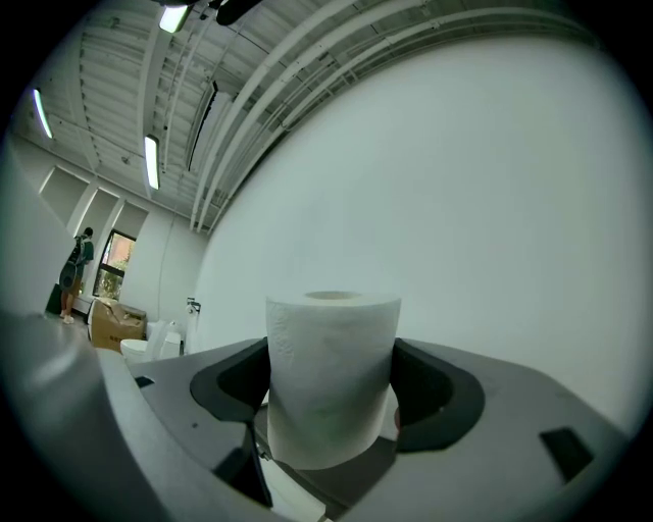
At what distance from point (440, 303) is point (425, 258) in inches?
2.04

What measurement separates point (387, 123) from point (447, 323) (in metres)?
0.437

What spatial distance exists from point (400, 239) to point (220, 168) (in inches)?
86.37

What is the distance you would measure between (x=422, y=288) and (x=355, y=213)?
161 mm

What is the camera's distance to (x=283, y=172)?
26.50 inches

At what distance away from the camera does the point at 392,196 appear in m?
0.215

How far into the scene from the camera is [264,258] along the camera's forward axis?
1.452 feet

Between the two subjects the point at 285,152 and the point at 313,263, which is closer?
the point at 313,263

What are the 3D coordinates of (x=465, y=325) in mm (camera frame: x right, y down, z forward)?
(129, 60, 109)

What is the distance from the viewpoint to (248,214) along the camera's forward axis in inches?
32.79

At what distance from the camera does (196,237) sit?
3.101m

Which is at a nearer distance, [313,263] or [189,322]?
[313,263]

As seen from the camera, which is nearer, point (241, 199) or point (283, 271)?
point (283, 271)

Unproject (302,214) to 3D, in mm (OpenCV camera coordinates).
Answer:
(-65, -118, 376)

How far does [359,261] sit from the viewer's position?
0.216 m

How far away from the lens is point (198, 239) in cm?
312.8

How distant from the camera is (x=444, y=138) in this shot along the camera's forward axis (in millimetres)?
179
